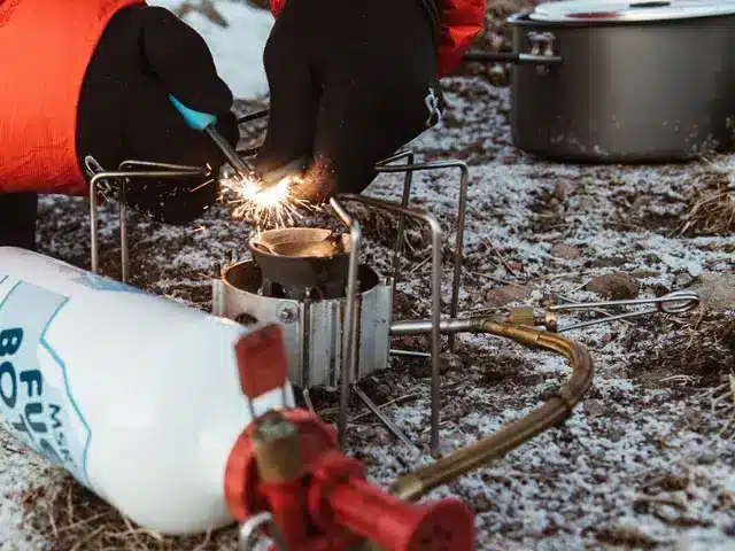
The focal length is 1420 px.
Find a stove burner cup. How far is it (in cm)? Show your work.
Pixel: (302, 263)
Opposite edges: (253, 256), (348, 269)
Span in the image = √((348 − 253)² + (269 − 256)²) = 96 px
Physical span ≈ 3.7 cm
Depth = focal length × physical span / span in the image = 1420 × 3.7 / 96 = 54.7 cm
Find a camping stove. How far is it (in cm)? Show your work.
Pixel: (309, 301)
Opposite edges: (231, 262), (387, 356)
Span in the image = √((387 − 231)² + (356 − 262)²) = 182 px
Physical span ≈ 7.0 cm
Depth = focal length × physical span / span in the image = 1420 × 7.0 / 182 = 54.6 cm
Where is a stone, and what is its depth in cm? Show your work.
Pixel: (614, 286)
Opposite edges: (586, 285), (640, 288)
Span in the image = √((640 − 586)² + (288 − 285)²) = 54 px
Physical span ≈ 2.7 cm
Depth = focal length × physical span / span in the image = 1420 × 2.7 / 54 = 71.0 cm
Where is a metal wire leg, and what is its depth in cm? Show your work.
Pixel: (434, 297)
Opposite edges: (384, 201), (432, 454)
Span in the image = √((432 − 384)² + (454 − 201)²) = 258 px
Physical span ≈ 9.0 cm
Depth = focal length × physical span / span in the image = 1420 × 9.0 / 258 = 49.5 cm
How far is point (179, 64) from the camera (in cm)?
59.1
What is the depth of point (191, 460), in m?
0.460
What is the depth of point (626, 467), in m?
0.523
